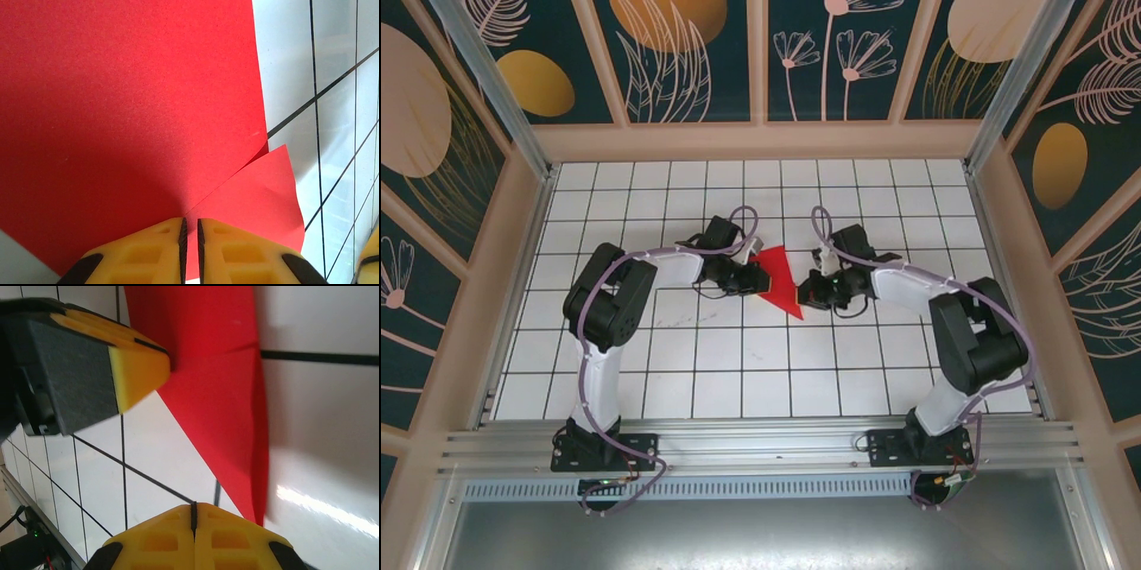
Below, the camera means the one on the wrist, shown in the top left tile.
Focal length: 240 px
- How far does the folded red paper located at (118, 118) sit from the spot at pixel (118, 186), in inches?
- About 0.8 inches, straight-line.
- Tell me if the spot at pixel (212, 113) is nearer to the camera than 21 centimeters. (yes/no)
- yes
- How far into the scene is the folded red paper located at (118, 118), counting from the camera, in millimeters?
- Depth: 72 millimeters.
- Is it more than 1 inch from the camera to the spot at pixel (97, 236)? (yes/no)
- yes
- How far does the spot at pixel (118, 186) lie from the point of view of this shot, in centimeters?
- The camera is 7.5 centimeters from the spot at pixel (118, 186).
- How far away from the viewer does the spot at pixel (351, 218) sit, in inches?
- Estimated at 11.3 inches.
